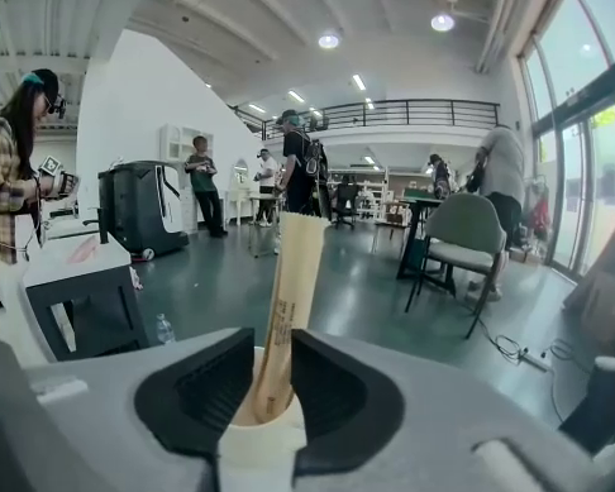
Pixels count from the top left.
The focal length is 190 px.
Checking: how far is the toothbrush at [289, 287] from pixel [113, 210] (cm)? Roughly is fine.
Close to 249 cm.
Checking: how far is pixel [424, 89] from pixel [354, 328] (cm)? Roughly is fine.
Close to 649 cm.
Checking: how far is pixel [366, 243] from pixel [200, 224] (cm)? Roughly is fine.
Close to 313 cm.
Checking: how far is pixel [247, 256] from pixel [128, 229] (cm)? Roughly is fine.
Close to 134 cm.
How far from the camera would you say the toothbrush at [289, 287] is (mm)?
Estimated at 121 mm.
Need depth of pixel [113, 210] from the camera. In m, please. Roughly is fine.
Roughly 1.41 m from the viewpoint.
